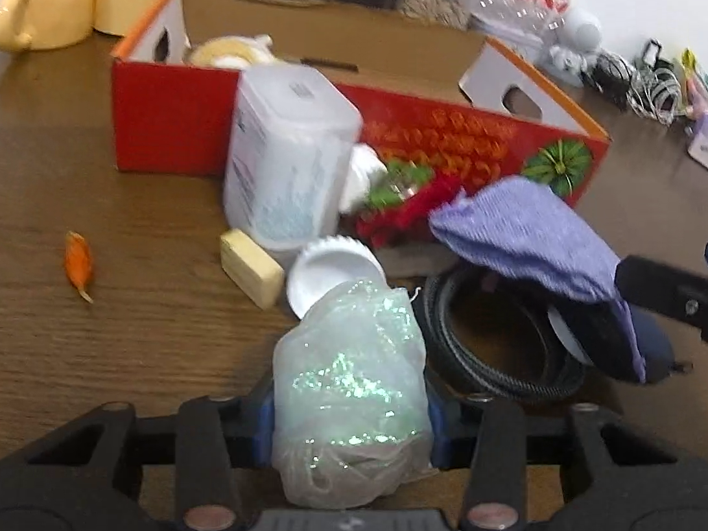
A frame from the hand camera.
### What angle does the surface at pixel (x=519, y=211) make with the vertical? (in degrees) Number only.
83

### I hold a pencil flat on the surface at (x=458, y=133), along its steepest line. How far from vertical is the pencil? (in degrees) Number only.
3

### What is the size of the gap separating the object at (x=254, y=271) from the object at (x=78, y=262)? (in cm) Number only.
6.0

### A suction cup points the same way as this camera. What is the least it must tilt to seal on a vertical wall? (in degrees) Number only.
41

